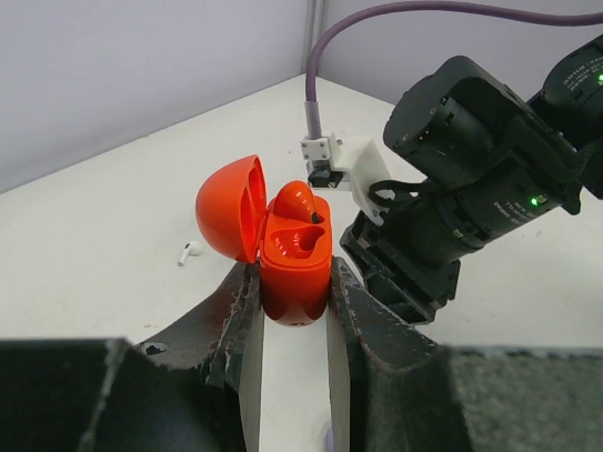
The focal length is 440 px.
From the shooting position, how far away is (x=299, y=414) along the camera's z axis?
35.0cm

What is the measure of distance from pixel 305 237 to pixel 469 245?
0.706 feet

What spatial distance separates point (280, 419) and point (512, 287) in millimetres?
294

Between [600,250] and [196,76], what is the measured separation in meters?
0.637

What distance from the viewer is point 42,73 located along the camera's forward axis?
1.702 feet

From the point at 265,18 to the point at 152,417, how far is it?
0.831 meters

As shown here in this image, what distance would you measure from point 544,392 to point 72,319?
436 mm

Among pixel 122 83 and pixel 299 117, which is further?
pixel 299 117

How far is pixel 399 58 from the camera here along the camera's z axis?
814 mm

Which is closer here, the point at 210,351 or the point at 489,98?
the point at 210,351

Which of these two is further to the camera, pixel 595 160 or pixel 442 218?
pixel 442 218

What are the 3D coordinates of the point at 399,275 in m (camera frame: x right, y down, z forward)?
(0.077, 0.039, 0.345)

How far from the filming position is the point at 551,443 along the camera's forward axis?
0.099 feet

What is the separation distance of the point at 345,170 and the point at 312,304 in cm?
21.2

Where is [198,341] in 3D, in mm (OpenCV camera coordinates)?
(-18, 21, 78)

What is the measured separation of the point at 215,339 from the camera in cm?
8.0

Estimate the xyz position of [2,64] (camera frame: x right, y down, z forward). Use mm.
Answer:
(-340, -183, 481)

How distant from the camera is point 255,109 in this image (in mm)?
758

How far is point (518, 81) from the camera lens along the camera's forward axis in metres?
0.706

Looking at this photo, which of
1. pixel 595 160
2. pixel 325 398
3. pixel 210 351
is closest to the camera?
pixel 210 351

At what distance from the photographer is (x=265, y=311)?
12.8cm

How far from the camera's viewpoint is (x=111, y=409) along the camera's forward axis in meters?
0.035

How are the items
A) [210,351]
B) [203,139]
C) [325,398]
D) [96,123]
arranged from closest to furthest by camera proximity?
[210,351]
[325,398]
[96,123]
[203,139]
